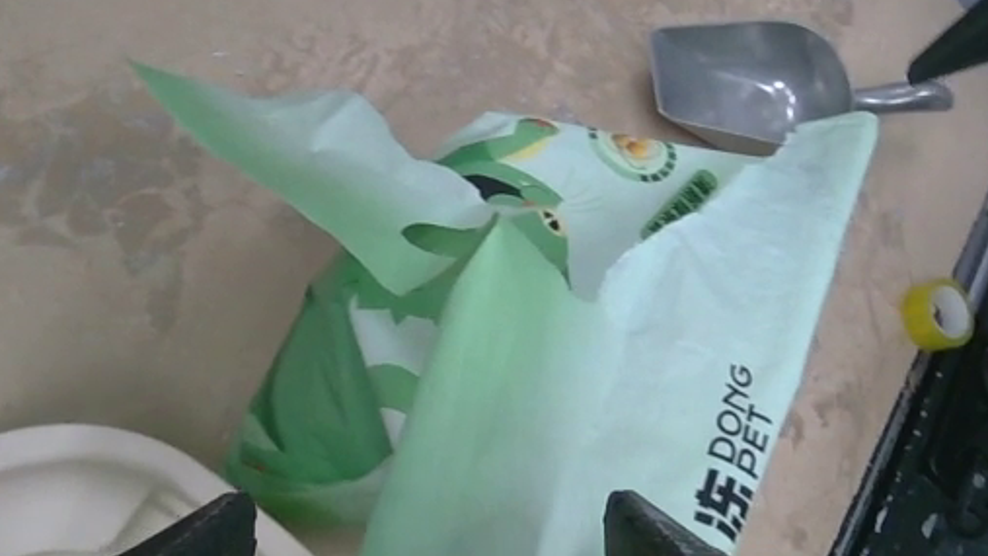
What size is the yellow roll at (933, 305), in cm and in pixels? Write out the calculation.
Real size ≈ 4.8 cm
Edge pixels: (925, 281), (948, 350)
Apparent size = √((948 − 925)² + (350 − 281)²) = 73 px
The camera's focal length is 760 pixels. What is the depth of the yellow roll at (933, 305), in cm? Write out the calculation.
Depth = focal length × real size ÷ apparent size = 760 × 4.8 ÷ 73 = 50.0 cm
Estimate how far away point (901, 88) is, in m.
0.476
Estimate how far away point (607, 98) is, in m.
0.443
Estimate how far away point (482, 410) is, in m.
0.176
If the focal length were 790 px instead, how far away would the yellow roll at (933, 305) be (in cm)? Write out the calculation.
Depth = focal length × real size ÷ apparent size = 790 × 4.8 ÷ 73 = 51.9 cm
